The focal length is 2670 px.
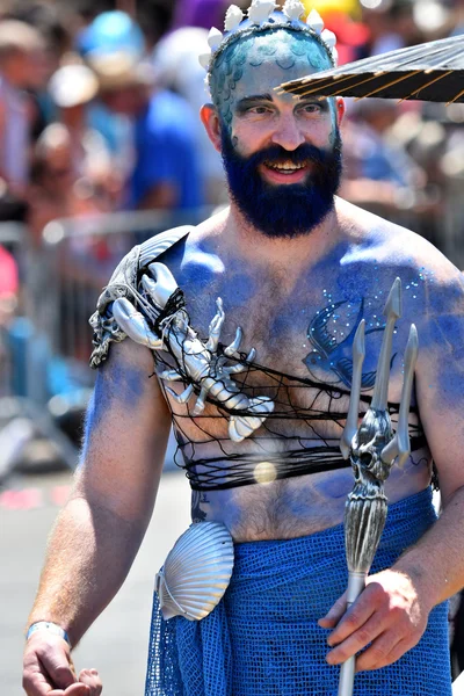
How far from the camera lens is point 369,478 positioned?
17.9 ft

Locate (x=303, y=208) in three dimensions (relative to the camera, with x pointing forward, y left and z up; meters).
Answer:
(6.34, -0.17, 0.33)

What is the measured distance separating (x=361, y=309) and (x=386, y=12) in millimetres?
13397

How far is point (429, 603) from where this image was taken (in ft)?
18.5

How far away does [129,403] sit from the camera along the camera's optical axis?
670 cm

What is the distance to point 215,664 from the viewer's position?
6.33m

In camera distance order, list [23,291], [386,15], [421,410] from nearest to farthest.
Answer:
[421,410]
[23,291]
[386,15]

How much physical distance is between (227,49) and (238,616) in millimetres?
1397

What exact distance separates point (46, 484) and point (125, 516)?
28.3 feet

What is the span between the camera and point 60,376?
52.2ft

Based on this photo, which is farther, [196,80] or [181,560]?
[196,80]

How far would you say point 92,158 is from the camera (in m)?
16.9

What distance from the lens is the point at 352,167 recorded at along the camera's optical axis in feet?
58.5

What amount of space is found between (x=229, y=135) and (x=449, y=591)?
1378mm

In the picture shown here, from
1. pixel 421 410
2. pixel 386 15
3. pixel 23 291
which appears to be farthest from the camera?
pixel 386 15

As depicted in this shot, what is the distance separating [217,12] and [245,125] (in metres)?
11.9

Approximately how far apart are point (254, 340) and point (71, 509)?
25.4 inches

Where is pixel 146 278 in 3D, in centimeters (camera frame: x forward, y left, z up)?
(676, 22, 17)

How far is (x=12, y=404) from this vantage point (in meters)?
15.6

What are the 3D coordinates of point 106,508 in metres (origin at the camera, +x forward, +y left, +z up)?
(6.69, 0.32, -0.40)

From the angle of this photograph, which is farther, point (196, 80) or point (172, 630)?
point (196, 80)

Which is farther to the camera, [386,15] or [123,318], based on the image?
[386,15]

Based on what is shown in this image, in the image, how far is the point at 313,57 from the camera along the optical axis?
6.48 metres
